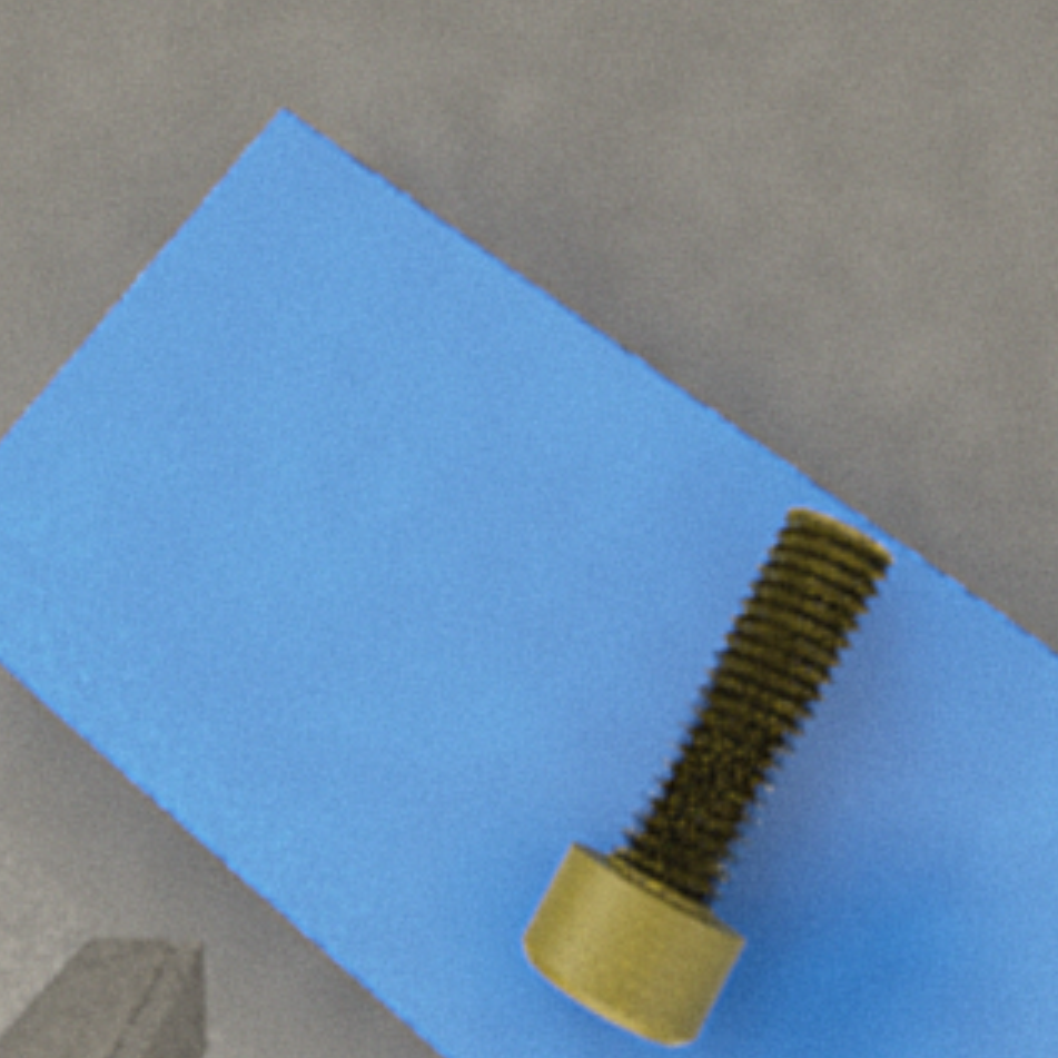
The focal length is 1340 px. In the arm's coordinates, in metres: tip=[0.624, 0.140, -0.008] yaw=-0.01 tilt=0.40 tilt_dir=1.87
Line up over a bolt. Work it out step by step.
Bolt: at (659, 889)
Going straight down, the gripper lands at: (686, 917)
Error right in the image: about -0.004 m
Error up in the image: about 0.004 m
Image right, in the arm's axes = (cos(yaw), sin(yaw)) = (cos(-0.01), sin(-0.01)) = (1.000, -0.010)
Image up, in the arm's axes = (-sin(yaw), cos(yaw)) = (0.010, 1.000)
Move = error right * image right + error up * image up = -0.004 * (1.000, -0.010) + 0.004 * (0.010, 1.000) = (-0.004, 0.004) m
Goal = tip + move = (0.624, 0.140) + (-0.004, 0.004) = (0.620, 0.144) m
Length of the move = sqrt((-0.004)^2 + 0.004^2) = 0.006 m
Lined up already (within 0.02 m)? 0.006 < 0.02, so yes
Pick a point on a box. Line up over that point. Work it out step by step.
Box: at (508, 645)
Going straight down, the gripper lands at: (686, 917)
Error right in the image: about -0.031 m
Error up in the image: about 0.045 m
Image right, in the arm's axes = (cos(yaw), sin(yaw)) = (cos(-0.01), sin(-0.01)) = (1.000, -0.010)
Image up, in the arm's axes = (-sin(yaw), cos(yaw)) = (0.010, 1.000)
Move = error right * image right + error up * image up = -0.031 * (1.000, -0.010) + 0.045 * (0.010, 1.000) = (-0.031, 0.045) m
Goal = tip + move = (0.624, 0.140) + (-0.031, 0.045) = (0.593, 0.185) m
Length of the move = sqrt((-0.031)^2 + 0.045^2) = 0.055 m
Lined up already (within 0.02 m)? 0.055 >= 0.02, so no
